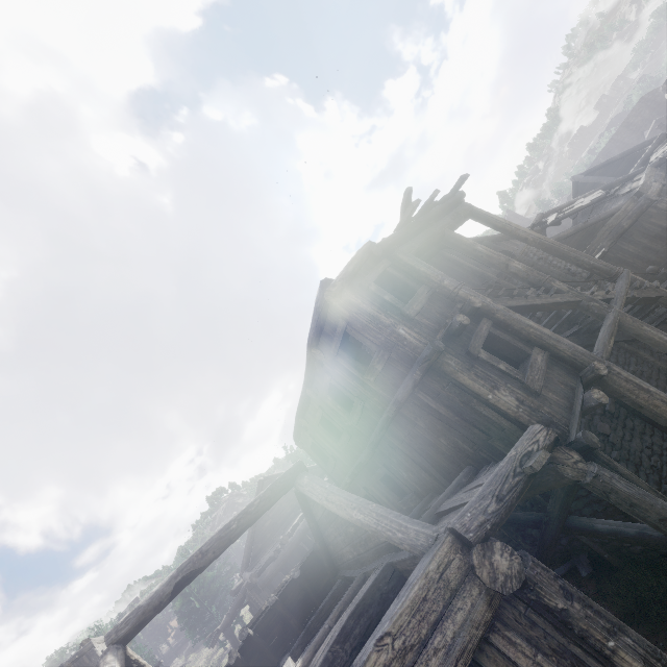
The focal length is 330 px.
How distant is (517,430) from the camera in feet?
20.7

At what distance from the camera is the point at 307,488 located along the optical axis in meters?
7.90

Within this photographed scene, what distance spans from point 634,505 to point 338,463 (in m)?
9.24

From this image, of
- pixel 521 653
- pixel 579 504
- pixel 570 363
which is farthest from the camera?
pixel 579 504

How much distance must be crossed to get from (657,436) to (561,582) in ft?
24.8

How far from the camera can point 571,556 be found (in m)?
10.2

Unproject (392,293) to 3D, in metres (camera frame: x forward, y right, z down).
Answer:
(11.04, 1.95, -1.33)

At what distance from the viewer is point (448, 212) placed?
11.7 m

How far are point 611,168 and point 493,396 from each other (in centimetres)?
2932

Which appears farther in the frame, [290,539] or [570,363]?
[290,539]

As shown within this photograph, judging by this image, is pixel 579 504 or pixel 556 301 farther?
pixel 579 504

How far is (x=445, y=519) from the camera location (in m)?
5.85

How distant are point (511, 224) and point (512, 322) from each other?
490 cm

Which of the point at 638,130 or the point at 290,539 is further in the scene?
the point at 638,130

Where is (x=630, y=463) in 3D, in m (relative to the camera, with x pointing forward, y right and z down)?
(8.11, 7.21, 3.16)

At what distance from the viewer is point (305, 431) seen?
12914 millimetres

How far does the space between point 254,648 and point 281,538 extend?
963 centimetres

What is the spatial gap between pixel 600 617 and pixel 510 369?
12.9ft

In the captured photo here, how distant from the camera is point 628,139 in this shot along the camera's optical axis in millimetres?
47094

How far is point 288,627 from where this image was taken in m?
9.84

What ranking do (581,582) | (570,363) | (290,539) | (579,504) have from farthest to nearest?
(290,539) > (581,582) > (579,504) > (570,363)

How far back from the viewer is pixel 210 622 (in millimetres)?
30297

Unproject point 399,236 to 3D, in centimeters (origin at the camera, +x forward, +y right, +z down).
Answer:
(892, 177, -261)
